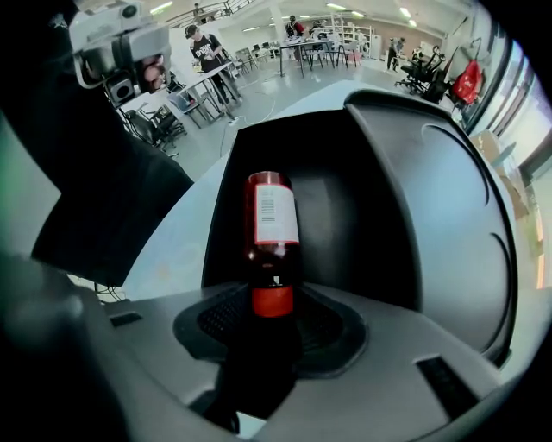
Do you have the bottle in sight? yes
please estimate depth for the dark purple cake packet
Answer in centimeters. not found
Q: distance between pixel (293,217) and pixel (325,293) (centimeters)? 6.3
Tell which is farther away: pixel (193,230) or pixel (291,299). pixel (193,230)
